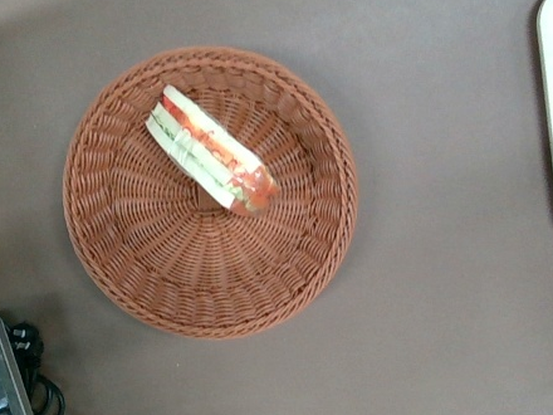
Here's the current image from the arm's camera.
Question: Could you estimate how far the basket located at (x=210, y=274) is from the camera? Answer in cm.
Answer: 54.4 centimeters.

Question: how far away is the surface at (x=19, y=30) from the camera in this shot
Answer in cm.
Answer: 49.4 centimeters.

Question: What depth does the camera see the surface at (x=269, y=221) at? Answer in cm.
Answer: 53.6 centimeters.

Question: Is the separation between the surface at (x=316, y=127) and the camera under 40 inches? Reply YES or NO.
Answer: YES.

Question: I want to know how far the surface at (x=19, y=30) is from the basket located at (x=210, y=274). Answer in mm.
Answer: 324 millimeters.

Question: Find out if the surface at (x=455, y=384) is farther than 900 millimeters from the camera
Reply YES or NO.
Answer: NO.

